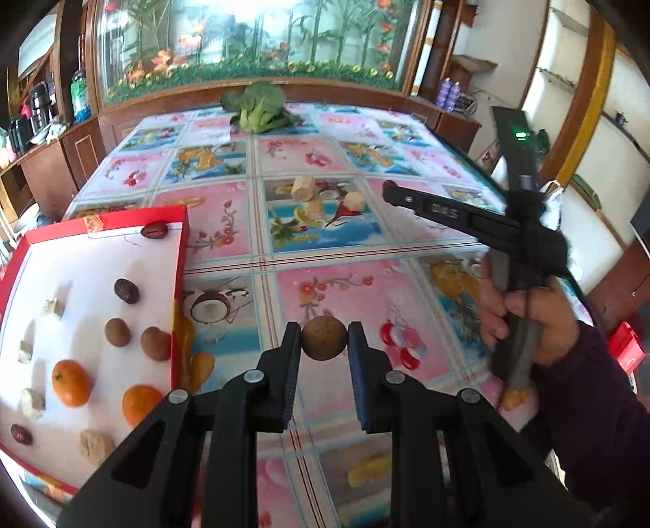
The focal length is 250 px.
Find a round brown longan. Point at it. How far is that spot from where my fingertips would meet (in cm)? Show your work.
Where the fingertips would meet: at (321, 332), depth: about 13.1 cm
Round brown longan: at (323, 339), depth: about 10.8 cm
Ahead = object depth - fingertip depth = 10.8 - 13.1 = -2.3 cm
Right of the fingertips: about 0.1 cm
Down from the fingertips: about -0.3 cm
Distance = sqrt(ahead^2 + right^2 + down^2) = sqrt((-2.3)^2 + 0.1^2 + (-0.3)^2) = 2.3 cm
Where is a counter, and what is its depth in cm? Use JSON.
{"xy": [336, 284], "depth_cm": 21.8}
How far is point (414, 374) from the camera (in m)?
0.171
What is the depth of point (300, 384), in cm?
15.8
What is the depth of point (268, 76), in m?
0.986
